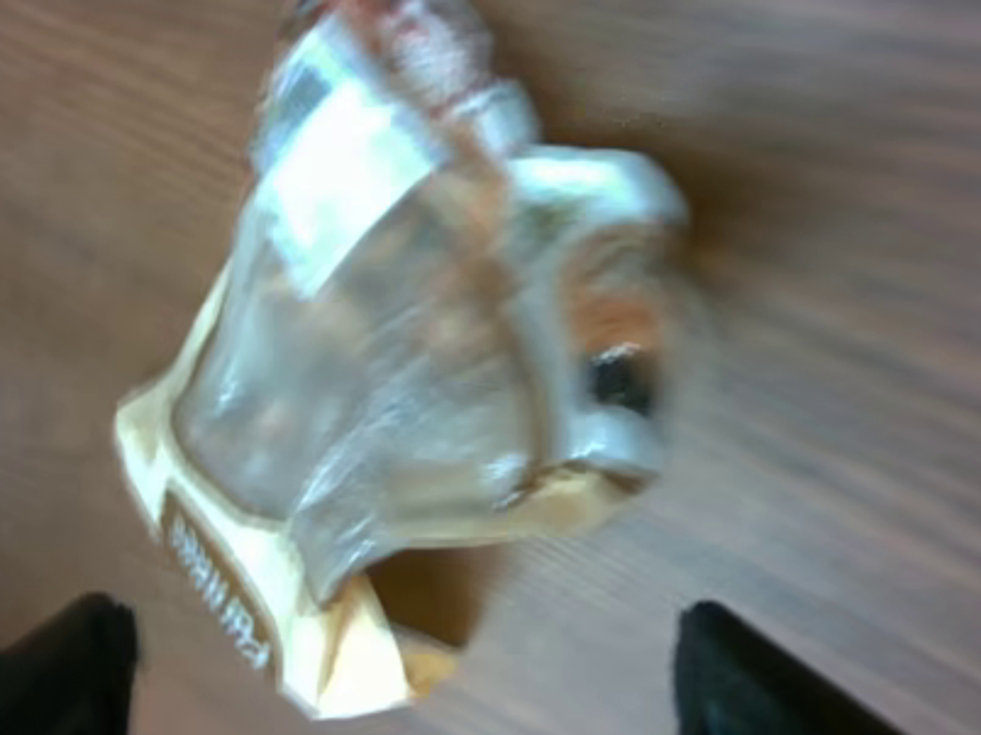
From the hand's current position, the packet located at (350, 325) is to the left.
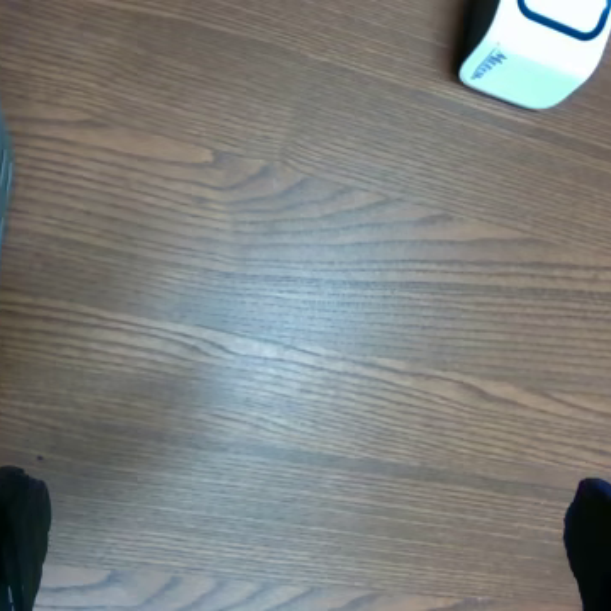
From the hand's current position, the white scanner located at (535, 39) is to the right.
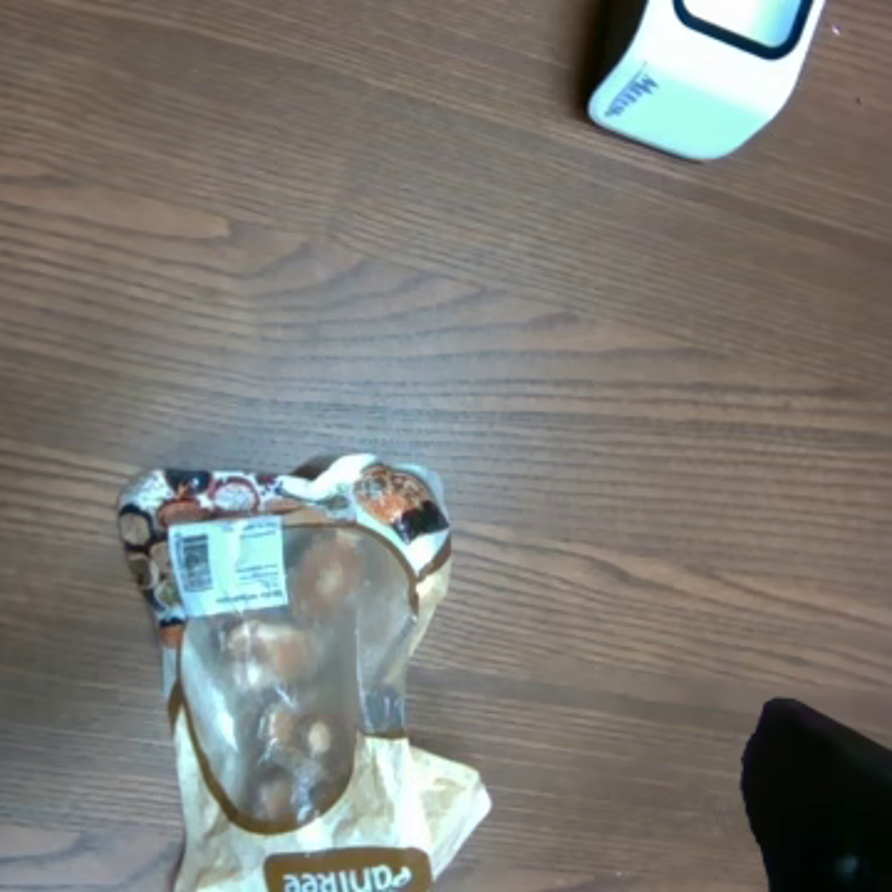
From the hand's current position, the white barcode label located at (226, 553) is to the left.
